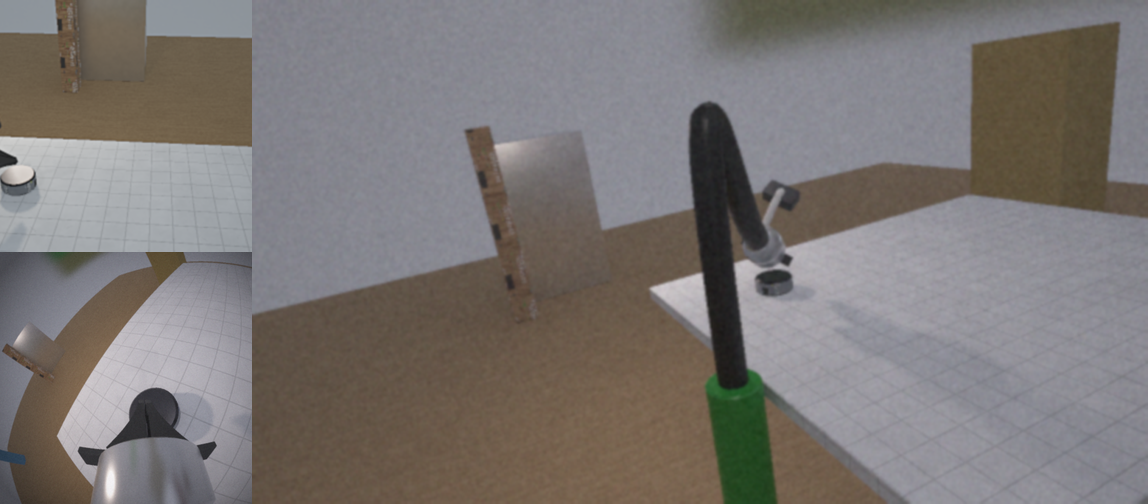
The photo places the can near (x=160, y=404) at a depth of 0.19 meters.
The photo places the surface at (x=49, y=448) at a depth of 1.54 meters.
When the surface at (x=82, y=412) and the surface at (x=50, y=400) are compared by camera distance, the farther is the surface at (x=50, y=400).
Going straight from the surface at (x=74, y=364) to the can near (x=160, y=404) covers 2.17 meters.
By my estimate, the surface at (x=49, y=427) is 1.74 meters from the camera.
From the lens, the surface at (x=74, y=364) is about 2.10 meters away.
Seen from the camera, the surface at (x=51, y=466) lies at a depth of 1.35 meters.
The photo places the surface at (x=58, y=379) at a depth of 2.22 meters.
